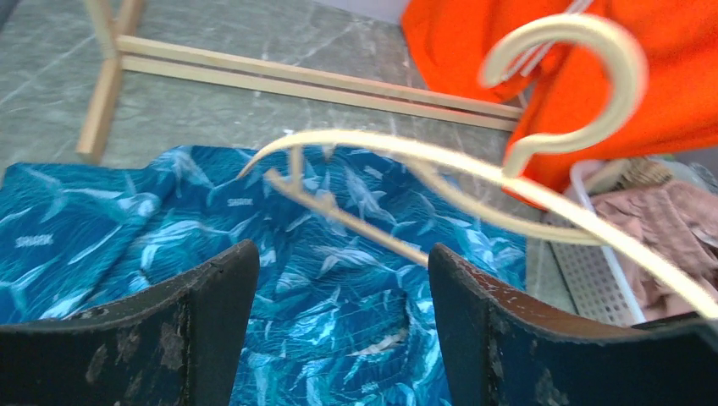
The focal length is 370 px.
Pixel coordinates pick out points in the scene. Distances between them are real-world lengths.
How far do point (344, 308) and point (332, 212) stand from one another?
0.10 m

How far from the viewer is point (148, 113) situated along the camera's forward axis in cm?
41.3

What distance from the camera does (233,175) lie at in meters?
0.41

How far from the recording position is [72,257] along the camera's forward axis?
0.32 m

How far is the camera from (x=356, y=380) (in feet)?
1.07

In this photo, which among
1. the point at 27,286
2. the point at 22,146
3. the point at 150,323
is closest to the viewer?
the point at 150,323

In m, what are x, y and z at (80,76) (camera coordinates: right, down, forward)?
(-0.311, -0.145, 0.405)

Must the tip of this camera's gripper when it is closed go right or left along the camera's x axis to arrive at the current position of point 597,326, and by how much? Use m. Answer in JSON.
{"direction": "right", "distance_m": 0.051}

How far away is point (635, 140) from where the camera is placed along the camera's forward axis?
41.1cm

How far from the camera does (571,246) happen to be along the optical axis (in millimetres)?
472

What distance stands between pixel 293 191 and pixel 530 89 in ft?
1.52

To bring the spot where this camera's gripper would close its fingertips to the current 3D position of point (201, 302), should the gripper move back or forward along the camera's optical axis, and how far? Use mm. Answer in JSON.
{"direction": "back", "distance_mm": 56}

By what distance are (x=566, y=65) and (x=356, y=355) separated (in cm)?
41.5

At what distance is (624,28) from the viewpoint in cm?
38.3

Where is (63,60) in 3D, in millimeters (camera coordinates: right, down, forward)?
(-332, -164, 408)

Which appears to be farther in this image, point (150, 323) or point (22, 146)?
point (22, 146)

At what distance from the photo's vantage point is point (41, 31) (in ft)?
1.36

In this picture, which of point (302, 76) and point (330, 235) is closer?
point (330, 235)

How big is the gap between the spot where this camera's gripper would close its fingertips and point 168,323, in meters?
0.08

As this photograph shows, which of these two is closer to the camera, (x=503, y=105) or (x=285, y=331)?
(x=285, y=331)

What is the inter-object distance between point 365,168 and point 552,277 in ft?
0.98

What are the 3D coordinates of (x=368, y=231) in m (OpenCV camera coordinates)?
(0.012, 0.030, 0.424)

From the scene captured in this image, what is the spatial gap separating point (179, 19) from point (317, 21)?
0.20 metres

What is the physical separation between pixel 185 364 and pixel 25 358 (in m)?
0.04

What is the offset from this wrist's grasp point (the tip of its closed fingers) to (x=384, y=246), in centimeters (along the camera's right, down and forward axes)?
(3.7, 3.0, 27.6)

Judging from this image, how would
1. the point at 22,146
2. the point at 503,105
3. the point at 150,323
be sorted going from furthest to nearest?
1. the point at 503,105
2. the point at 22,146
3. the point at 150,323

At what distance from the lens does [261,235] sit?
15.29 inches
